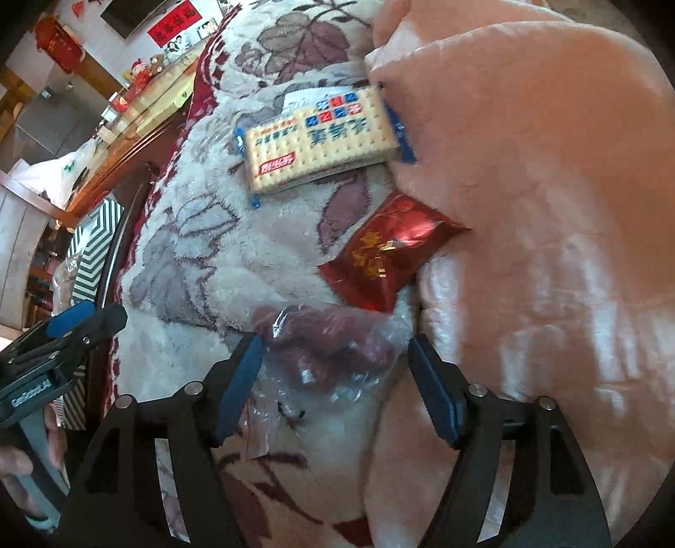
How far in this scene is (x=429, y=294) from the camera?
0.121 meters

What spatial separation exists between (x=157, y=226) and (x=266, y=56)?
0.930 feet

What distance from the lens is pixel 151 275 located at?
192 mm

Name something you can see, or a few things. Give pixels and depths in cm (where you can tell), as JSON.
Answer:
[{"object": "pink quilt", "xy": [549, 190], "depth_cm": 7.3}, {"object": "clear-wrapped brown snack", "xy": [329, 350]}, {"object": "red snack packet", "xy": [388, 253], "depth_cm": 11.9}, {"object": "cracker pack", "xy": [321, 139], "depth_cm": 15.7}]

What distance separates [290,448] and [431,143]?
0.656 feet

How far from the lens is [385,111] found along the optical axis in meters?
0.145

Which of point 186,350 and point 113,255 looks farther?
point 113,255

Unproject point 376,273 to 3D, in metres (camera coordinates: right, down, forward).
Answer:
(0.020, -0.001, 0.121)

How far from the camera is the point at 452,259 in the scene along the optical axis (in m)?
0.123

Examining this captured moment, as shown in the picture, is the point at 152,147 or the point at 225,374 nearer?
the point at 225,374

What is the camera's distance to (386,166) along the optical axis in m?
0.171

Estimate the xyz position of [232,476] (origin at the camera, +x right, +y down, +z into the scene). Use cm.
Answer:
(-6.8, 13.3, 12.5)

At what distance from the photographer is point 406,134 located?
152 millimetres

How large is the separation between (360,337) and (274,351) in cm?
4.3

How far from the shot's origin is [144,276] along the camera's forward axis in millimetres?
197

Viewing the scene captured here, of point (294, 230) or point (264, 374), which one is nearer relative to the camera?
point (264, 374)

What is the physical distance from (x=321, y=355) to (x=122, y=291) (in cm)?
24.9

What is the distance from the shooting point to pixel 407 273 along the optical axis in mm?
127
